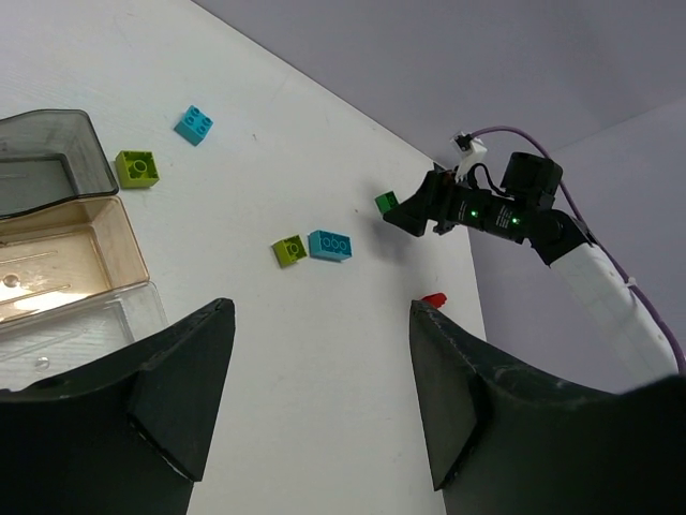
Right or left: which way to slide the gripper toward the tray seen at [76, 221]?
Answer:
Left.
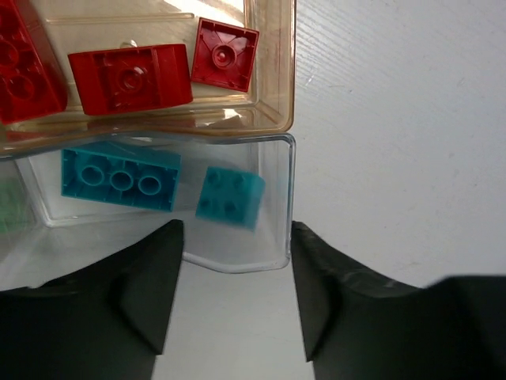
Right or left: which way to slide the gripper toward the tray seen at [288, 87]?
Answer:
Right.
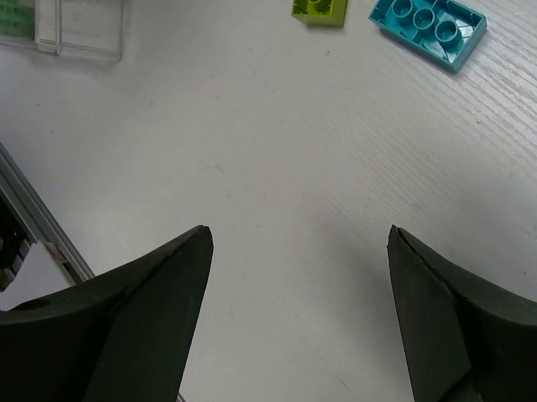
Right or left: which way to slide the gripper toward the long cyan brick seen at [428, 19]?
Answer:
Right.
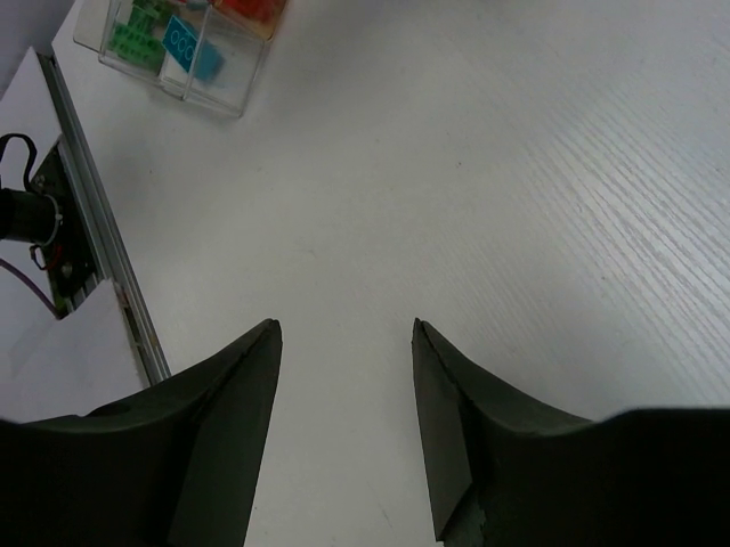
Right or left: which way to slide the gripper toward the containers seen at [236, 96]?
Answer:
Left.
